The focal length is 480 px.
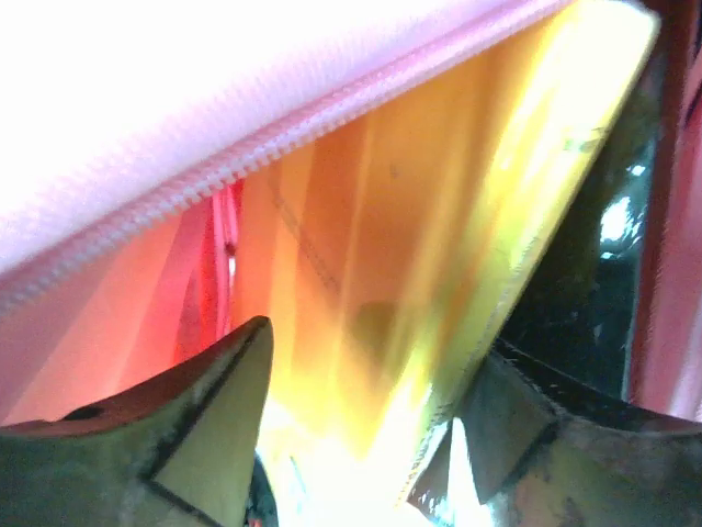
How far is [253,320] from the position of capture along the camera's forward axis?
0.454ft

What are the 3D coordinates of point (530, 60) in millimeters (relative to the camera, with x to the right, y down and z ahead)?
(33, -37, 86)

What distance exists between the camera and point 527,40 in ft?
0.281

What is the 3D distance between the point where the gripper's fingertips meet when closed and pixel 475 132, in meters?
0.074

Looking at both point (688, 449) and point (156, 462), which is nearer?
point (688, 449)

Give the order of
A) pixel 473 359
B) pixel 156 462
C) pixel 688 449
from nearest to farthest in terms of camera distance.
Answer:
pixel 688 449
pixel 156 462
pixel 473 359

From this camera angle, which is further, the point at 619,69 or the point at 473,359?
the point at 473,359

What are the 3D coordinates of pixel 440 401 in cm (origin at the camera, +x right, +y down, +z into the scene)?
(2.1, 3.2, 10.9)

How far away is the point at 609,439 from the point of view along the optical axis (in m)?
0.048

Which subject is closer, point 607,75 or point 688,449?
point 688,449

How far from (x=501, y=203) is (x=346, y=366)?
0.202 feet

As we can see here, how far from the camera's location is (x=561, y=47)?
3.32 inches

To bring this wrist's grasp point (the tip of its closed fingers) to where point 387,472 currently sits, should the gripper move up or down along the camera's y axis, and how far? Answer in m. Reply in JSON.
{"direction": "down", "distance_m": 0.035}

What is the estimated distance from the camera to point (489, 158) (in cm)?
9.3

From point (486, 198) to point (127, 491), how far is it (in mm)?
78

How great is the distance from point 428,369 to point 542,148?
0.175ft

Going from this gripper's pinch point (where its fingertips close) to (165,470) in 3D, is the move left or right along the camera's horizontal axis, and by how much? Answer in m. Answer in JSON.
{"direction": "left", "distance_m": 0.029}

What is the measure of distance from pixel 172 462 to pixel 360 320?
0.064 m

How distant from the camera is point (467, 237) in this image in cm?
10.0

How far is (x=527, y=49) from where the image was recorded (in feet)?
0.283

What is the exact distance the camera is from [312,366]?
0.142 metres

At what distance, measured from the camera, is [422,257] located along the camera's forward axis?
10.8 centimetres

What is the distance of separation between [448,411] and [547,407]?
0.037m

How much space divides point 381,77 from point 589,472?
0.233 ft

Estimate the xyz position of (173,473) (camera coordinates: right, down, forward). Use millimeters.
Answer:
(-26, 31, 69)

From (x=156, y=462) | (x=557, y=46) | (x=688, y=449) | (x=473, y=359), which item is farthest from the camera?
(x=473, y=359)

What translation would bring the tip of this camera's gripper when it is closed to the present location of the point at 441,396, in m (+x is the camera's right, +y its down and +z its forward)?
(0.018, 0.011, -0.040)
